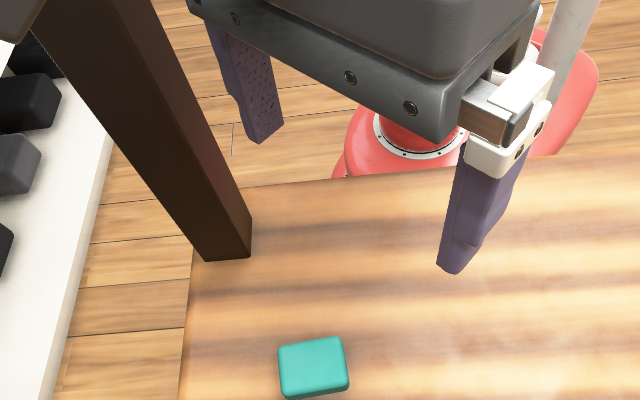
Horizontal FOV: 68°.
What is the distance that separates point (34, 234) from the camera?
1.302 meters

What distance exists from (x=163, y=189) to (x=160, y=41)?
86 mm

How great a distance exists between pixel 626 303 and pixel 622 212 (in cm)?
6.7

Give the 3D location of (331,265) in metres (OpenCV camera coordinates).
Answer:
(0.008, 0.046, 0.333)

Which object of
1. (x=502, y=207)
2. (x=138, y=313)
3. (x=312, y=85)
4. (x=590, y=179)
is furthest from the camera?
(x=312, y=85)

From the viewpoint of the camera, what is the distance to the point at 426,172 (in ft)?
1.200

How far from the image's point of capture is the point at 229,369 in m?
0.302

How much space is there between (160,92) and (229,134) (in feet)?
4.283

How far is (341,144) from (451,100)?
1302mm

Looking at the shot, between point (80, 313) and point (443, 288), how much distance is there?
3.807 feet

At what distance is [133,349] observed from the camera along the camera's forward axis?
114.8 centimetres

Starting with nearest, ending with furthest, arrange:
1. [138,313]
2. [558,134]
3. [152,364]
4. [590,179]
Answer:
[590,179] → [558,134] → [152,364] → [138,313]

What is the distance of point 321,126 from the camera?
1.458 m

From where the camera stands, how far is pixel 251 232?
1.160 ft

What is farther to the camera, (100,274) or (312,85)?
(312,85)

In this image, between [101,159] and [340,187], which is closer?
[340,187]

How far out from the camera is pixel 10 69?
1702 mm

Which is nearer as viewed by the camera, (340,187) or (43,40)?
(43,40)

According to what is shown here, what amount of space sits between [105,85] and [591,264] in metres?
0.305

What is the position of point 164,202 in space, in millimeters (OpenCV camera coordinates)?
(-90, 1, 276)

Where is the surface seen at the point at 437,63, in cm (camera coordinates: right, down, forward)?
(2.7, -3.1, 10.8)

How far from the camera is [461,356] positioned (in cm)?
29.1

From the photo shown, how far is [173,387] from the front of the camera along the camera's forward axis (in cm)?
108.9
